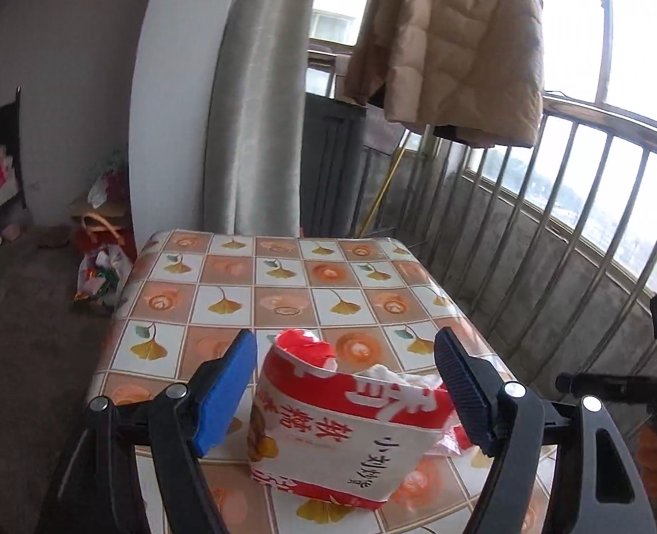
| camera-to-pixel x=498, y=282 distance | 1.106 m. |
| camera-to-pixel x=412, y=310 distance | 0.493 m. |
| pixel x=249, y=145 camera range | 0.840 m. |
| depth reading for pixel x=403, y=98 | 0.763 m. |
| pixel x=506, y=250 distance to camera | 1.064 m. |
